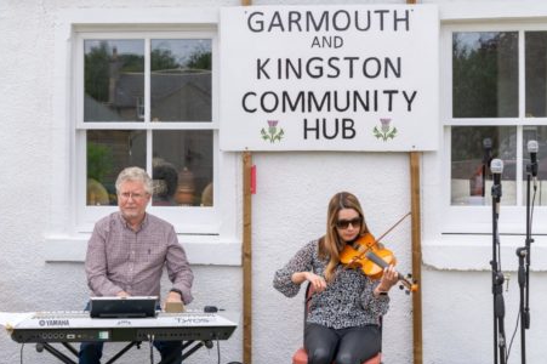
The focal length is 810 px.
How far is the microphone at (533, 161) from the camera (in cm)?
388.7
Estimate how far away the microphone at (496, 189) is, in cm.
371.1
